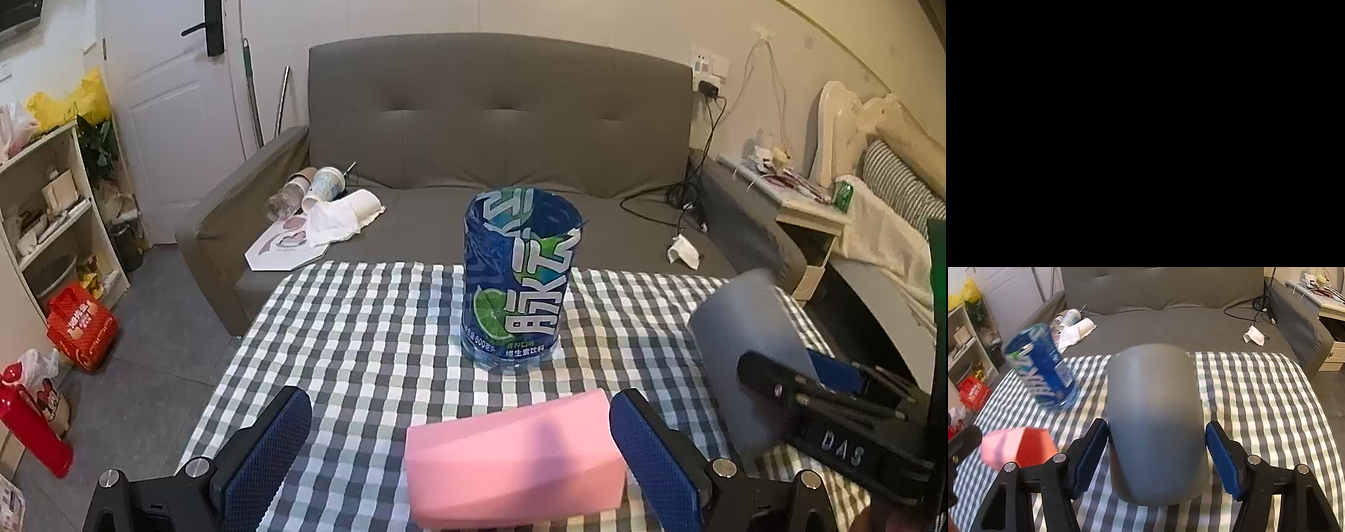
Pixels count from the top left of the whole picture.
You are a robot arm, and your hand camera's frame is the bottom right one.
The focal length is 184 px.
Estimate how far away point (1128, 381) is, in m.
0.099
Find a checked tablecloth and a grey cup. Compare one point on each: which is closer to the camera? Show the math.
Checked tablecloth: pixel (1261, 407), depth: about 19.4 cm
Grey cup: pixel (1156, 422), depth: about 9.4 cm
Comparison: 9.4 < 19.4
Closer to the camera: grey cup
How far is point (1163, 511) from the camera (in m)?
0.125
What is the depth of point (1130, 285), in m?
0.894
